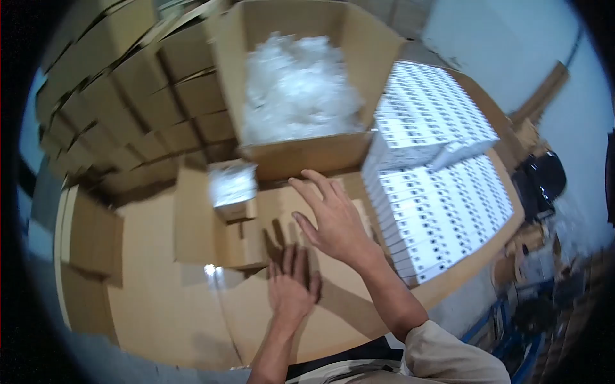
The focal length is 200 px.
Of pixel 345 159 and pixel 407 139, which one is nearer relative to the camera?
pixel 407 139

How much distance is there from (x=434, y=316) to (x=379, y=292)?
128.6 cm

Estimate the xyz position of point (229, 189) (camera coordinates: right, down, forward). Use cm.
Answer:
(-18.2, 2.0, 36.3)

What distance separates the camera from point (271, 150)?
0.387 meters

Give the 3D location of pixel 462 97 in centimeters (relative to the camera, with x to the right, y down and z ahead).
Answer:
(53.5, -30.6, 55.1)

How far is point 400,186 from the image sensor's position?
17.12 inches

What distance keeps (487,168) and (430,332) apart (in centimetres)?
57.4

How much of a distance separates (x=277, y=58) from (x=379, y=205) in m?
0.429

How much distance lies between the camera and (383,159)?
42.6cm

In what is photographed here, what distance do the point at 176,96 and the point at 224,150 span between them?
0.198 meters

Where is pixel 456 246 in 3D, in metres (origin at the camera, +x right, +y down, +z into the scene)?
(0.324, 0.162, 0.368)

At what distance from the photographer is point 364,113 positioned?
1.421ft

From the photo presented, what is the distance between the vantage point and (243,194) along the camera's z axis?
1.195 feet

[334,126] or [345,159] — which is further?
[345,159]

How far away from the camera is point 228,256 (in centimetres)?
37.8

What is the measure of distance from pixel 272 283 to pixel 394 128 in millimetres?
427

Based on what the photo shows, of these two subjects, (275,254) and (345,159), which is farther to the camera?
(345,159)

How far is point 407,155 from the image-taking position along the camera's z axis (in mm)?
421

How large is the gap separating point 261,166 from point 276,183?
2.54 inches

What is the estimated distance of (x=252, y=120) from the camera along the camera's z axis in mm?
373

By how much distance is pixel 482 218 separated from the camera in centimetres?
41.1
